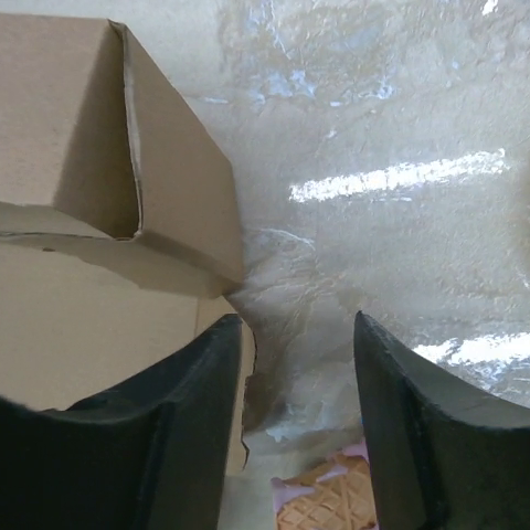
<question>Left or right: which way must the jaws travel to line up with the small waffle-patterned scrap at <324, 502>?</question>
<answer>right</answer>
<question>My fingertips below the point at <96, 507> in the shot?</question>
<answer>no</answer>
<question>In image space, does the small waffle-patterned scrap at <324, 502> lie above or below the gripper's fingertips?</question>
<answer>below</answer>
